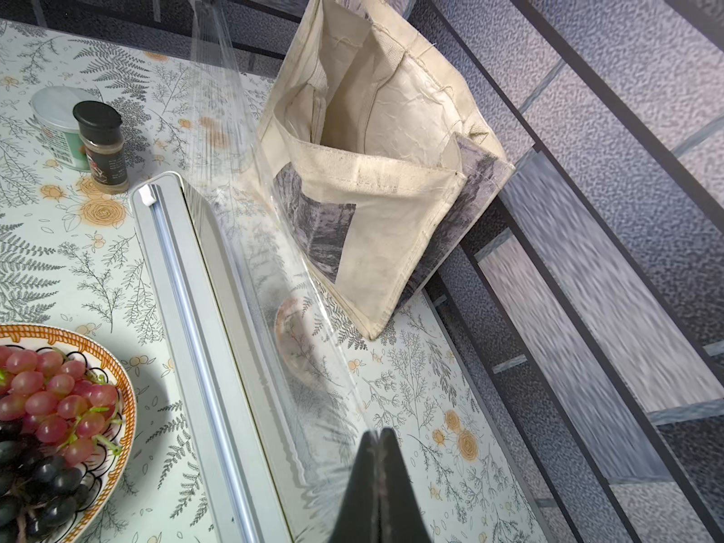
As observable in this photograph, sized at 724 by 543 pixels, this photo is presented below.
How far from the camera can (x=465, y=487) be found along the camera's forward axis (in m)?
0.44

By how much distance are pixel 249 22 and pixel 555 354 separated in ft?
2.83

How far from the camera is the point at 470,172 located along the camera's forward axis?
13.53 inches

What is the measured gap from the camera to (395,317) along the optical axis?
539 mm

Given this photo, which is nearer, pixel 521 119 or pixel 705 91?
pixel 705 91

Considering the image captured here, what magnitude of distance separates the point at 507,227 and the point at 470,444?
0.33 meters

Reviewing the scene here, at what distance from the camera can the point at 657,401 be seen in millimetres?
359

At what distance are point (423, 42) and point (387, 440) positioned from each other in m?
0.47

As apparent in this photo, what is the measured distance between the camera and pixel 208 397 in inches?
8.05

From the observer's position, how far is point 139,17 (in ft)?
2.00

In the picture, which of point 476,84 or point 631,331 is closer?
point 631,331

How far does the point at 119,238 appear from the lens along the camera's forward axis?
40.8 cm

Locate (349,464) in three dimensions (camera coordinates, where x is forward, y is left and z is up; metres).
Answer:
(0.205, 0.008, -0.121)

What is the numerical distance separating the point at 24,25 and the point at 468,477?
0.95 metres

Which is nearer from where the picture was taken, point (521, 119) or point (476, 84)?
point (521, 119)

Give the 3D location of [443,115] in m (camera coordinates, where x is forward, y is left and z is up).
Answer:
(0.428, -0.117, 0.206)

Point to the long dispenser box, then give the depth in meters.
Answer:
[199, 338], 0.216 meters

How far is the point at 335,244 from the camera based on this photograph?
36.8 centimetres
